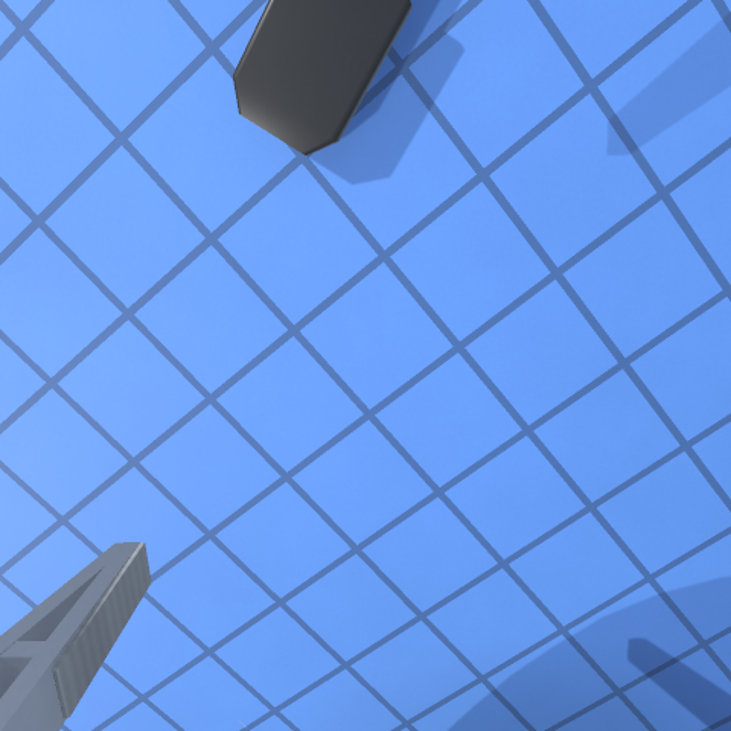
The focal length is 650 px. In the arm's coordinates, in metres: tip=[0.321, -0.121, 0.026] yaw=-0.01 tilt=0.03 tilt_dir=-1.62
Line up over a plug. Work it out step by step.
Plug: pixel (314, 66)
Going straight down, the gripper lands at: (452, 379)
Offset right in the image: about -0.029 m
Offset up in the image: about 0.073 m
Image right, in the arm's axes = (cos(yaw), sin(yaw)) = (cos(-0.01), sin(-0.01)) = (1.000, -0.010)
Image up, in the arm's axes = (-sin(yaw), cos(yaw)) = (0.010, 1.000)
Move = offset right * image right + offset up * image up = -0.029 * (1.000, -0.010) + 0.073 * (0.010, 1.000) = (-0.028, 0.073) m
New position = tip + move = (0.321, -0.121) + (-0.028, 0.073) = (0.293, -0.048) m
Length of the move = sqrt((-0.028)^2 + 0.073^2) = 0.078 m
Lined up already (within 0.02 m)? 0.078 >= 0.02, so no
